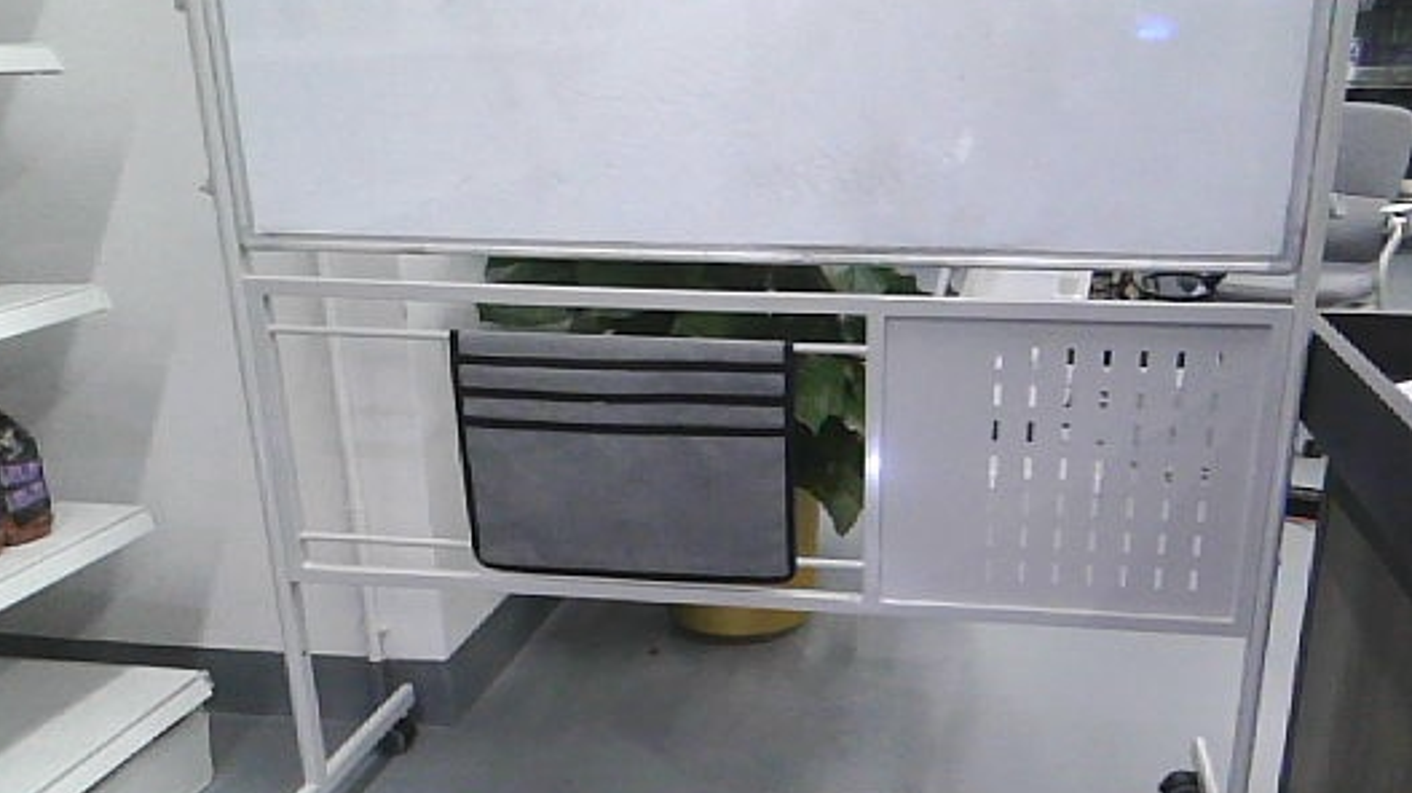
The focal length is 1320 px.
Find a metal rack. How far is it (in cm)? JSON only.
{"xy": [1078, 459], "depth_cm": 148.9}
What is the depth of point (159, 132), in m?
1.84
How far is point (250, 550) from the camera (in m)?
2.09
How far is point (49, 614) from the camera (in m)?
2.16
